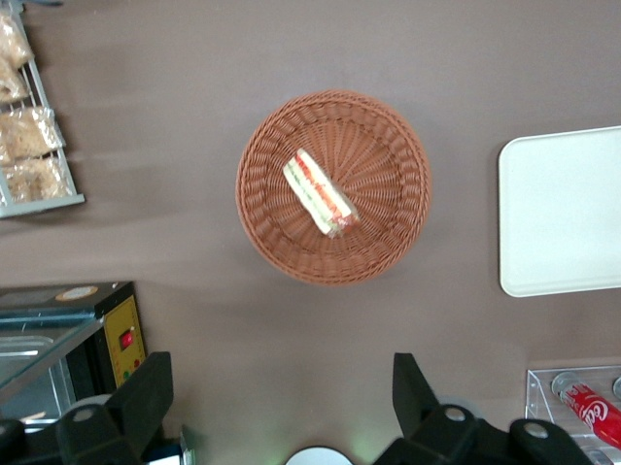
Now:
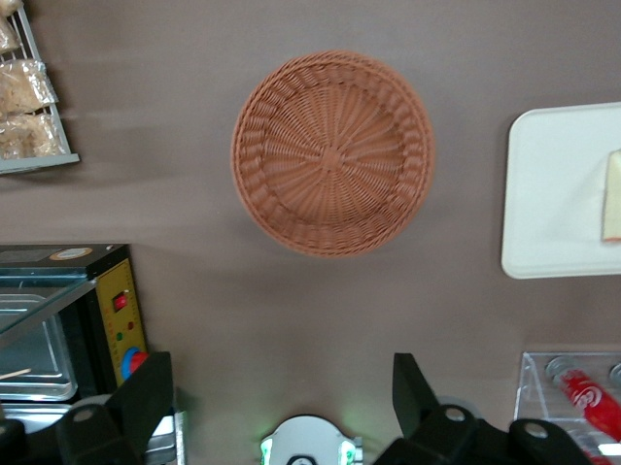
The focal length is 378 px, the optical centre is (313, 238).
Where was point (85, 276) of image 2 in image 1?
[93, 315]
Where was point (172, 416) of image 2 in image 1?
[180, 456]
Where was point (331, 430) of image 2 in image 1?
[342, 461]
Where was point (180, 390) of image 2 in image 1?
[187, 429]
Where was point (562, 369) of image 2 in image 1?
[567, 384]
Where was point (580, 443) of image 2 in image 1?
[593, 458]
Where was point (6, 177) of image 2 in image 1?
[10, 219]
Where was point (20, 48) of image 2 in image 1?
[30, 96]
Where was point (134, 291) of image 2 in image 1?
[139, 328]
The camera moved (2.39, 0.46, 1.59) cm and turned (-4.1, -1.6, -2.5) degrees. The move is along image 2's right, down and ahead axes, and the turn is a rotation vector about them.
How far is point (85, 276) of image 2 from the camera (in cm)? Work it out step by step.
Match in image 1: (93, 315)
Lens distortion: small
Corrected for the turn = (93, 315) rotated by (4.1, 1.6, 2.5) degrees = (107, 277)
Disparity in x = 107 - 85 = 22 px
Pixels from centre = 107 - 313 = -206 px
Depth = (focal length * move right - pixels from centre * move ahead) / disparity = (378 * 2.39 - (-206) * 1.59) / 22 = (903.42 - (-327.54)) / 22 = 1230.96 / 22 = 56.0 cm
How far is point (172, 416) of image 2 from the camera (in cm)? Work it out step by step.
Match in image 1: (180, 456)
Lens distortion: small
Corrected for the turn = (180, 456) rotated by (4.1, 1.6, 2.5) degrees = (188, 414)
Disparity in x = 188 - 172 = 16 px
Pixels from centre = 188 - 313 = -125 px
Depth = (focal length * move right - pixels from centre * move ahead) / disparity = (378 * 2.39 - (-125) * 1.59) / 16 = (903.42 - (-198.75)) / 16 = 1102.17 / 16 = 68.9 cm
